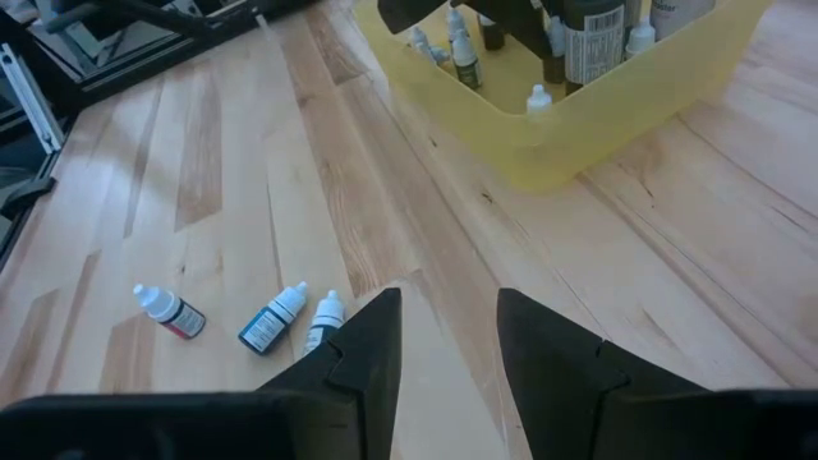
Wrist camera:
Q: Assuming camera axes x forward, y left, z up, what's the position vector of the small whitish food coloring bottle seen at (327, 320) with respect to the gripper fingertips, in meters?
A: 0.117, 0.056, -0.029
